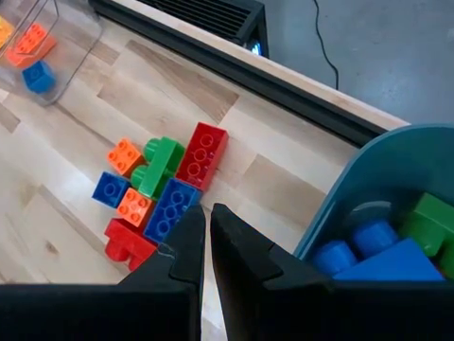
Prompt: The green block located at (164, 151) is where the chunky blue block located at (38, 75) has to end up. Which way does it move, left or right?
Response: Right

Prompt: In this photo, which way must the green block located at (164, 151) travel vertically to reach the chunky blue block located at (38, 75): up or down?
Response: Up

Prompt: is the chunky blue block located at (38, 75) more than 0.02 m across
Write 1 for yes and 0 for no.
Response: 1

